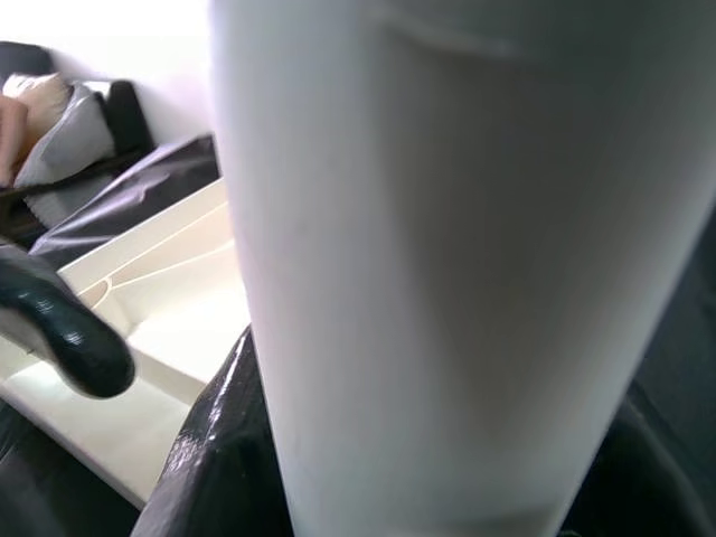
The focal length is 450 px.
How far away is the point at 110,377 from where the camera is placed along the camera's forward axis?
11.2 centimetres

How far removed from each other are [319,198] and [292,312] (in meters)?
0.017

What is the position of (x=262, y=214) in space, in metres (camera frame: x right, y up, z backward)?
(-0.012, 0.006, -0.057)

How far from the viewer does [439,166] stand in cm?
4.7

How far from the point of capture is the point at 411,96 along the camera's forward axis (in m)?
0.046

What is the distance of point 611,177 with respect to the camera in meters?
0.048

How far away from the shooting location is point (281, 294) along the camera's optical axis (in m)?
0.061

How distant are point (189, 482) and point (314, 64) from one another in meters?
0.052

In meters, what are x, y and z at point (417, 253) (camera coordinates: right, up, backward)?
(0.007, 0.001, -0.051)

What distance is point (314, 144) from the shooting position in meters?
0.051

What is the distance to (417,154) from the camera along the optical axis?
47mm

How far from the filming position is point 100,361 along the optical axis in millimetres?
112

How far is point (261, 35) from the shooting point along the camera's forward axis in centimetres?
5.0

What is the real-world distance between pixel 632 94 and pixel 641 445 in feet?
0.149

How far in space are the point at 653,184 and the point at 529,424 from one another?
1.32 inches

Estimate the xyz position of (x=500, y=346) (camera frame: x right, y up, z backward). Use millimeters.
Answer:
(17, -10, -55)
